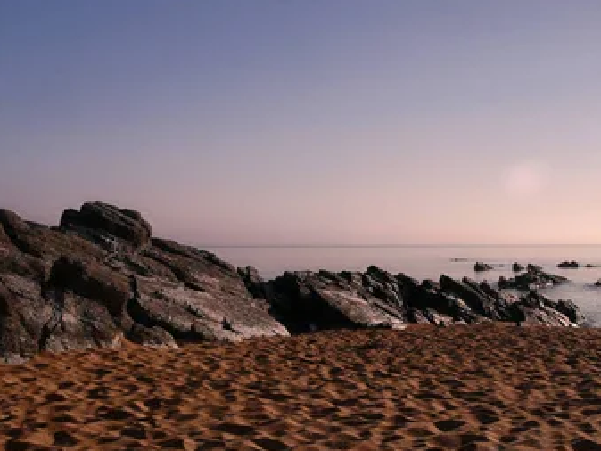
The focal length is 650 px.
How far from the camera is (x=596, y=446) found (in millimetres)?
5817

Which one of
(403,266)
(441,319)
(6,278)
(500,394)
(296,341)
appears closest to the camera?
(500,394)

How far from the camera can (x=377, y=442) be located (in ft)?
19.3

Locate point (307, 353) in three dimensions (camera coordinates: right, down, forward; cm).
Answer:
(12, 226, 1136)

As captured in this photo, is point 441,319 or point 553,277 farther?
point 553,277

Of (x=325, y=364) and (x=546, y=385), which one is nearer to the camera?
(x=546, y=385)

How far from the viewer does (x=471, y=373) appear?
31.8ft

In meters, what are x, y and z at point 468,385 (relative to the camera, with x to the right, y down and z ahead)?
(2.24, 2.15, 8.69)

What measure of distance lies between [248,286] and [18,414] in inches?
430

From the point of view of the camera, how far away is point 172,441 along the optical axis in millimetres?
5781

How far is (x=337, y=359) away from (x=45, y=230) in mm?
6289

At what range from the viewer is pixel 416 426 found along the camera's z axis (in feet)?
21.2

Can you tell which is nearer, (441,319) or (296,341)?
(296,341)

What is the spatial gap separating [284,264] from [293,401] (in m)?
51.1

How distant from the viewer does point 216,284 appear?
48.7ft

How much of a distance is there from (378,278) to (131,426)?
14.7 meters

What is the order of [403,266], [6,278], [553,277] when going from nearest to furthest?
1. [6,278]
2. [553,277]
3. [403,266]

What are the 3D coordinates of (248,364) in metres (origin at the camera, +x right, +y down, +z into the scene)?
(-0.80, 2.15, 9.99)

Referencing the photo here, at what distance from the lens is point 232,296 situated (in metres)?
14.4

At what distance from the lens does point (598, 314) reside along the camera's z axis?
2602 centimetres

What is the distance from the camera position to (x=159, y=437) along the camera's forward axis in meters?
5.90

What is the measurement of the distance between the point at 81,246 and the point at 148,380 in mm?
5616

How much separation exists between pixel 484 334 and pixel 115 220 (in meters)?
8.88
